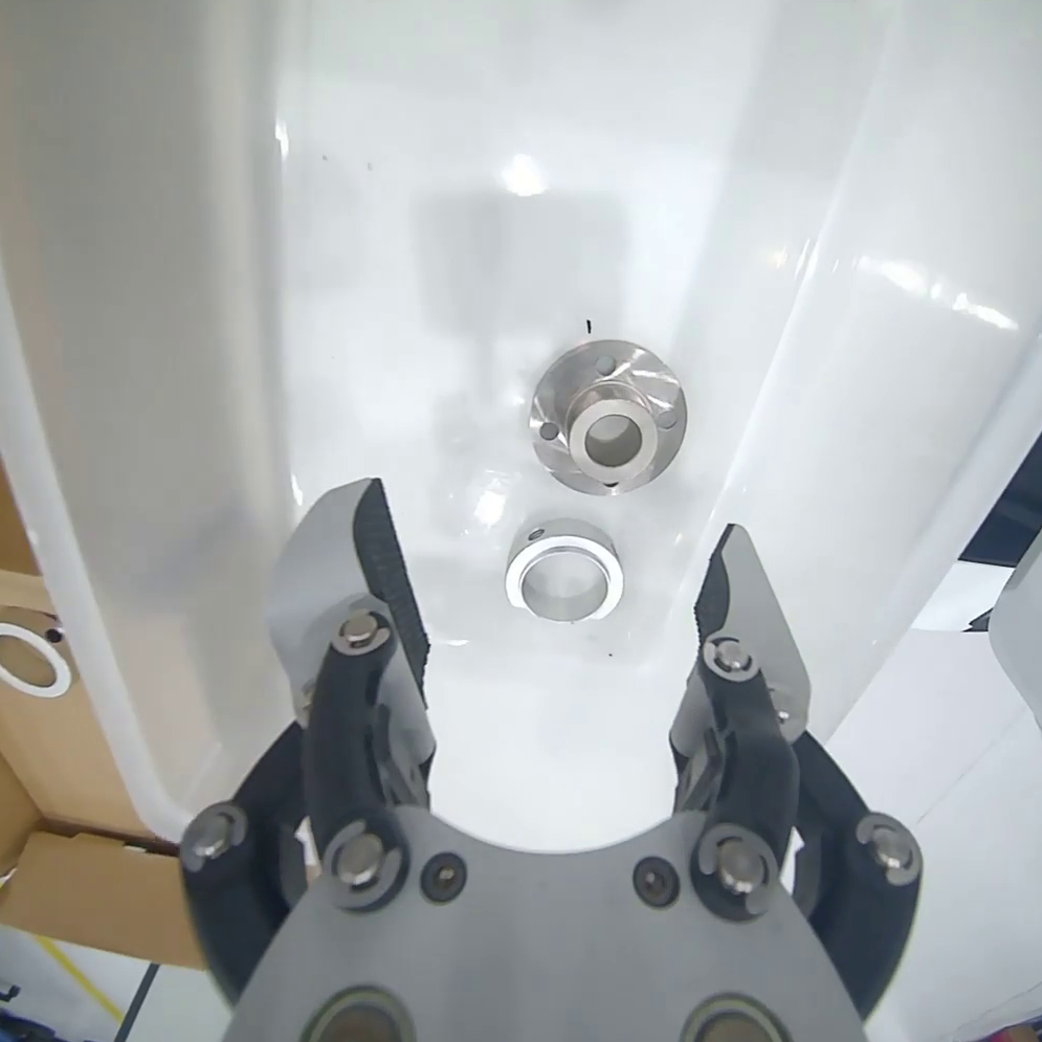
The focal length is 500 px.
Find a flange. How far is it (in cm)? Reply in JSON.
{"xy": [610, 437], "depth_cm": 17.0}
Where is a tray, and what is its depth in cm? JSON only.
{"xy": [53, 390], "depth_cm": 9.3}
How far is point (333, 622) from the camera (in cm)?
9.1
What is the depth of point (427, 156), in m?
0.15
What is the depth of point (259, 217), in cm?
15.3
